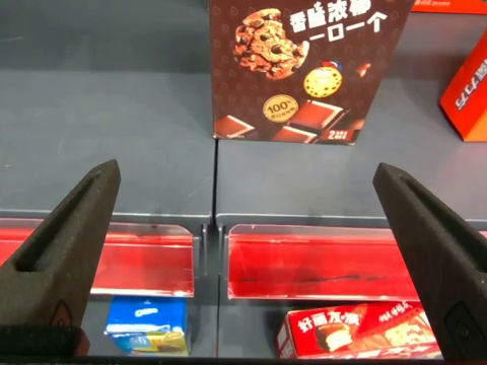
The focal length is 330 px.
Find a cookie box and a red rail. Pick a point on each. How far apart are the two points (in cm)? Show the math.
Cookie box: pixel (308, 66), depth ≈ 17.7 cm
Red rail: pixel (308, 264), depth ≈ 17.9 cm
Gap across the image ≈ 10.6 cm
Depth gap = 17.9 - 17.7 = 0.2 cm
Total distance = sqrt(gap across the image^2 + depth gap^2) = sqrt(10.6^2 + 0.2^2) = 10.6 cm
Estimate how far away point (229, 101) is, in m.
0.20
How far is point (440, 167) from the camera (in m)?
0.21
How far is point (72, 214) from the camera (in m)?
0.09
